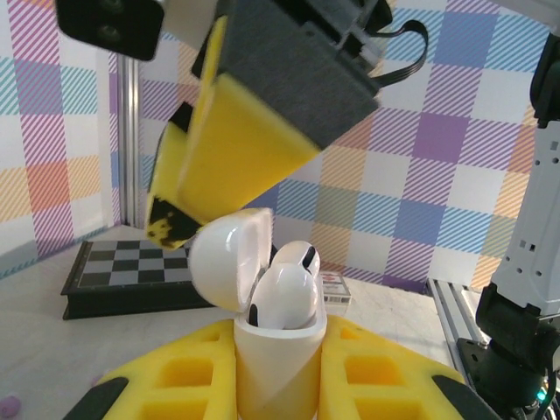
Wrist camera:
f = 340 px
> Determine the distance from the lid at (x=229, y=260) to the spot at (x=66, y=222). Report lengths in cm. Round it.
77 cm
> I need the actual distance from the spot at (x=80, y=17) to the open charging case at (x=278, y=363), not the on-screen one. Report lengths in cm. Round it.
16 cm
> Does the spot at (x=344, y=290) lie beyond 150 cm of the camera? True or false?
False
> Find the depth of the lid at (x=229, y=260). Report lengths in cm. Round it.
7 cm
> what is distance between the spot at (x=148, y=146) and the spot at (x=157, y=103)
Report lengths in cm. Round it.
11 cm
> Estimate the camera's range to the spot at (x=157, y=103). Report lengths in cm. Round it.
80 cm
> Quick one: depth of the open charging case at (x=278, y=363)? Report lengths in cm. Round it.
7 cm
> Find the distance between the spot at (x=332, y=37) and the camera. Report lengths in cm. Round it.
11 cm
